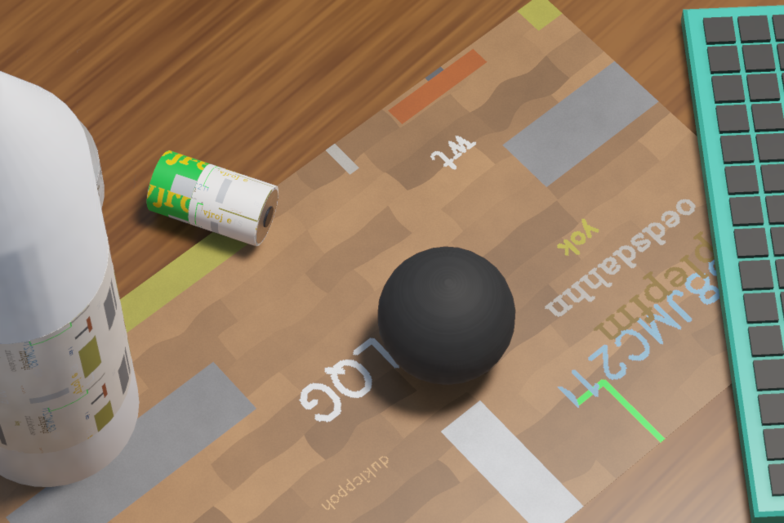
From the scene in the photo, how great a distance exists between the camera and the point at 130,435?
3.824 ft

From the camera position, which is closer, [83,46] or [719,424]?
[719,424]

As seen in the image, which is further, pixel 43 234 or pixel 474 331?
pixel 474 331

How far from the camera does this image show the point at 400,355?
1.146 metres

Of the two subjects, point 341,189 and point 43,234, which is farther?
point 341,189

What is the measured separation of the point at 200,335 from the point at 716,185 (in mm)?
281

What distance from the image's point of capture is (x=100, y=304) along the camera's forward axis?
41.05 inches

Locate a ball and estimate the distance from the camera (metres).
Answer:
(446, 315), 1.128 metres

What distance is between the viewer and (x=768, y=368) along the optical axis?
3.836 ft

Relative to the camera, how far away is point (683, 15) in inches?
50.38

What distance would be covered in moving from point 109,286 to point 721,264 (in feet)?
1.094

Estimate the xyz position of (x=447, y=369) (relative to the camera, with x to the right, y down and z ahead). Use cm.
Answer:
(2.7, 5.3, 114.0)

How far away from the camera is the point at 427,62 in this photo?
4.193 feet

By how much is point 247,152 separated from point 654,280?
0.228 m

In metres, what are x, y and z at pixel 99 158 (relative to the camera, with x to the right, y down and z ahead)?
(-0.156, -0.055, 1.247)

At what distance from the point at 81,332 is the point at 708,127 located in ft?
1.253

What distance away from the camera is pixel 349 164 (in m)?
1.245

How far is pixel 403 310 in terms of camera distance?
44.72 inches
